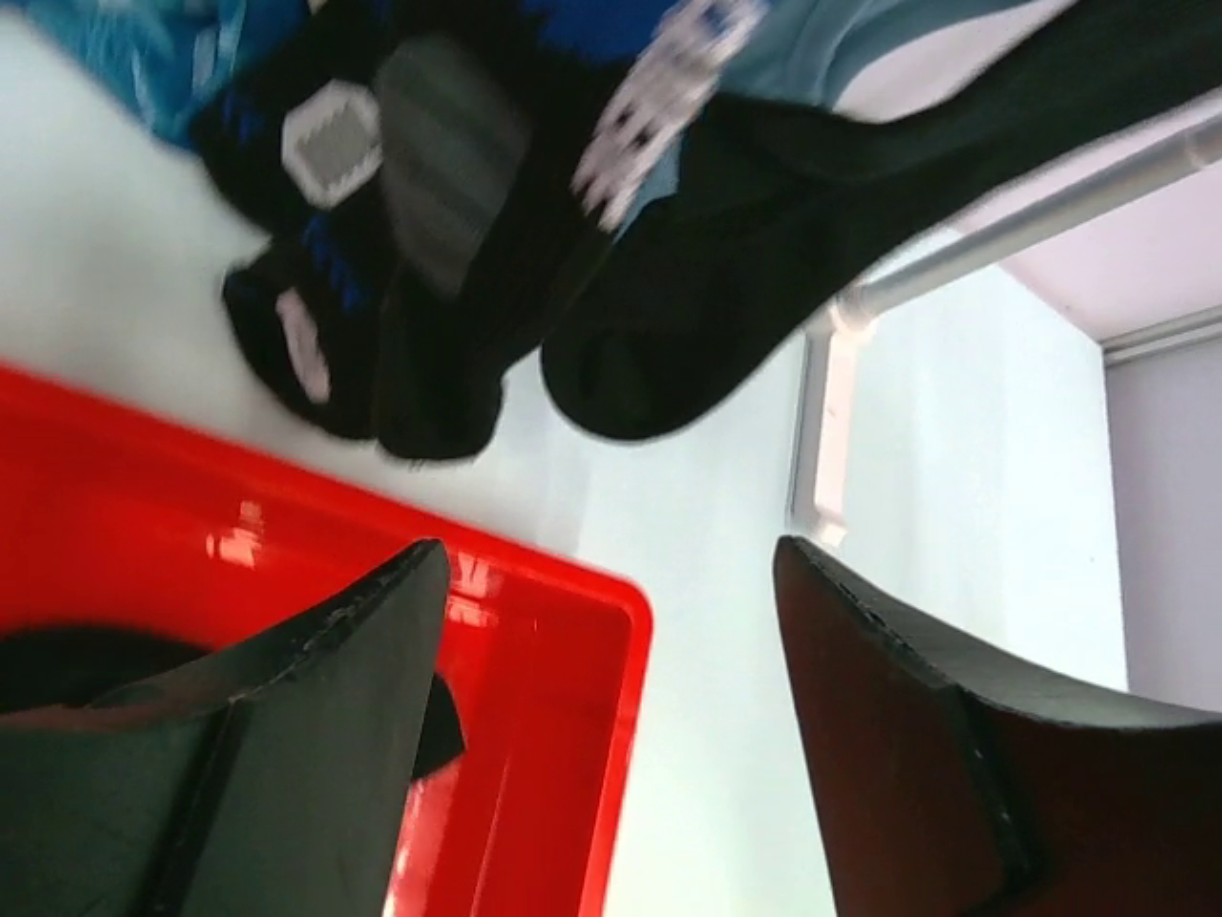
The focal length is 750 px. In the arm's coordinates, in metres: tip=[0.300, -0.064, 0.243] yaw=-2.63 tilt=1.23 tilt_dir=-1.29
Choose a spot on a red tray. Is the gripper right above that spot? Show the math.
Red tray: at (138, 520)
Where the gripper would land: (327, 623)
Error right in the image ~ -0.079 m
Error up in the image ~ 0.036 m
Image right, in the arm's axes = (cos(yaw), sin(yaw)) = (cos(-2.63), sin(-2.63)) = (-0.872, -0.490)
Image up, in the arm's axes = (-sin(yaw), cos(yaw)) = (0.490, -0.872)
Move = error right * image right + error up * image up = -0.079 * (-0.872, -0.490) + 0.036 * (0.490, -0.872) = (0.087, 0.007) m
New position = tip + move = (0.300, -0.064) + (0.087, 0.007) = (0.387, -0.057) m
Distance to move = sqrt(0.087**2 + 0.007**2) = 0.087 m
Lined up (within 0.02 m)? 0.087 >= 0.02, so no
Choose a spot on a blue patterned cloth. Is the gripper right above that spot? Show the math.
Blue patterned cloth: at (163, 56)
Where the gripper would land: (327, 623)
Error right in the image ~ -0.101 m
Error up in the image ~ 0.235 m
Image right, in the arm's axes = (cos(yaw), sin(yaw)) = (cos(-2.63), sin(-2.63)) = (-0.872, -0.490)
Image up, in the arm's axes = (-sin(yaw), cos(yaw)) = (0.490, -0.872)
Move = error right * image right + error up * image up = -0.101 * (-0.872, -0.490) + 0.235 * (0.490, -0.872) = (0.203, -0.155) m
New position = tip + move = (0.300, -0.064) + (0.203, -0.155) = (0.503, -0.219) m
Distance to move = sqrt(0.203**2 + (-0.155)**2) = 0.255 m
Lined up (within 0.02 m)? 0.255 >= 0.02, so no
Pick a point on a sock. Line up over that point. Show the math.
Sock: at (302, 304)
Where the gripper would land: (327, 623)
Error right in the image ~ -0.035 m
Error up in the image ~ 0.128 m
Image right, in the arm's axes = (cos(yaw), sin(yaw)) = (cos(-2.63), sin(-2.63)) = (-0.872, -0.490)
Image up, in the arm's axes = (-sin(yaw), cos(yaw)) = (0.490, -0.872)
Move = error right * image right + error up * image up = -0.035 * (-0.872, -0.490) + 0.128 * (0.490, -0.872) = (0.093, -0.094) m
New position = tip + move = (0.300, -0.064) + (0.093, -0.094) = (0.393, -0.158) m
Distance to move = sqrt(0.093**2 + (-0.094)**2) = 0.132 m
Lined up to begin with (within 0.02 m)? 0.132 >= 0.02, so no
